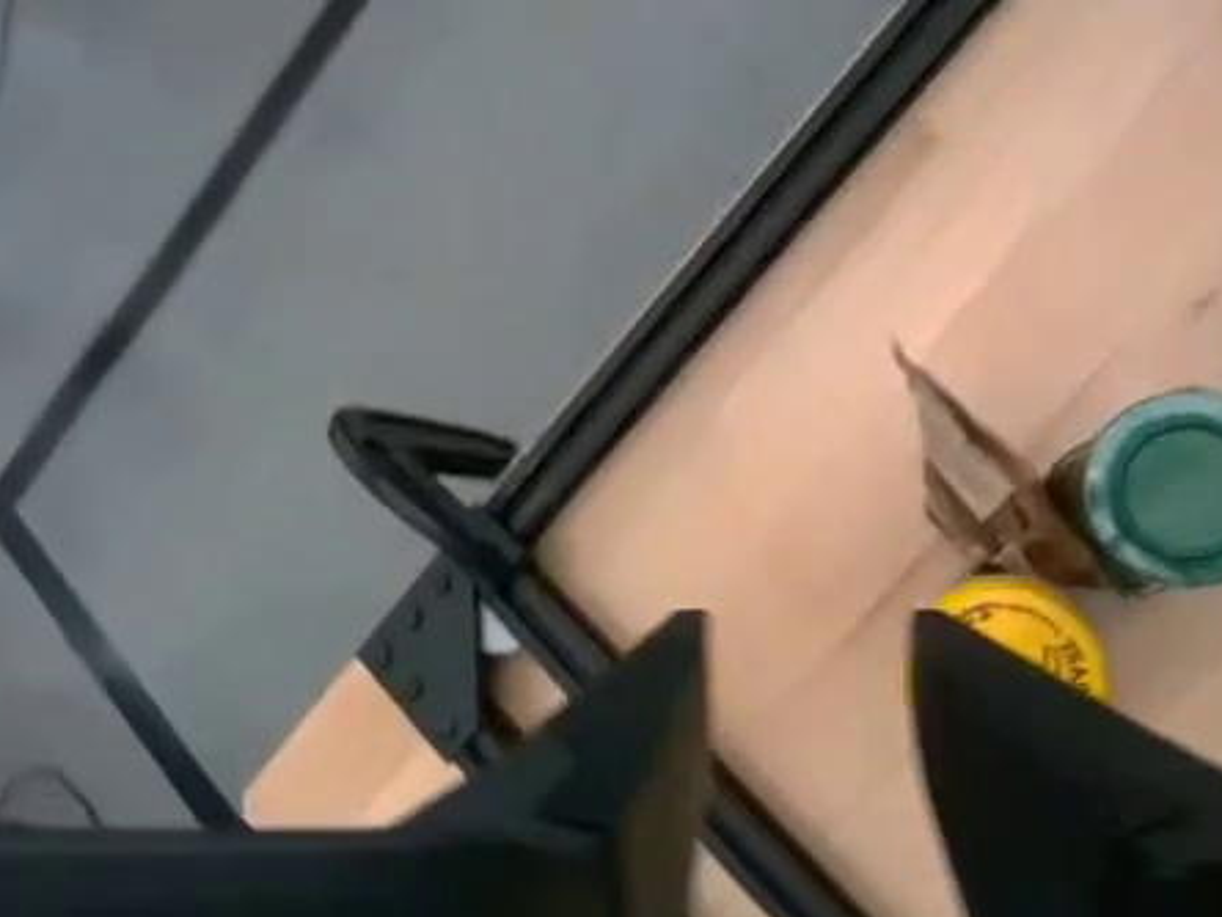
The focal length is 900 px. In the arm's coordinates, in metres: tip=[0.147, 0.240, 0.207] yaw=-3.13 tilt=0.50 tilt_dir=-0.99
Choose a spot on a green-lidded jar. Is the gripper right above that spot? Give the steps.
Green-lidded jar: pixel (1173, 491)
Spot straight below the gripper: (934, 597)
Error right in the image: about 0.059 m
Error up in the image: about 0.027 m
Image right, in the arm's axes = (cos(yaw), sin(yaw)) = (cos(-3.13), sin(-3.13)) = (-1.000, -0.012)
Image up, in the arm's axes = (-sin(yaw), cos(yaw)) = (0.012, -1.000)
Move = error right * image right + error up * image up = 0.059 * (-1.000, -0.012) + 0.027 * (0.012, -1.000) = (-0.059, -0.028) m
Target = tip + move = (0.147, 0.240) + (-0.059, -0.028) = (0.088, 0.212) m
Distance to move = sqrt((-0.059)^2 + (-0.028)^2) = 0.065 m
Lined up (within 0.02 m)? 0.065 >= 0.02, so no
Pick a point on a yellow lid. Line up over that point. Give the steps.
Yellow lid: pixel (1014, 609)
Spot straight below the gripper: (934, 597)
Error right in the image: about 0.025 m
Error up in the image: about 0.001 m
Image right, in the arm's axes = (cos(yaw), sin(yaw)) = (cos(-3.13), sin(-3.13)) = (-1.000, -0.012)
Image up, in the arm's axes = (-sin(yaw), cos(yaw)) = (0.012, -1.000)
Move = error right * image right + error up * image up = 0.025 * (-1.000, -0.012) + 0.001 * (0.012, -1.000) = (-0.025, -0.001) m
Target = tip + move = (0.147, 0.240) + (-0.025, -0.001) = (0.122, 0.239) m
Distance to move = sqrt((-0.025)^2 + (-0.001)^2) = 0.025 m
Lined up to begin with (within 0.02 m)? 0.025 >= 0.02, so no
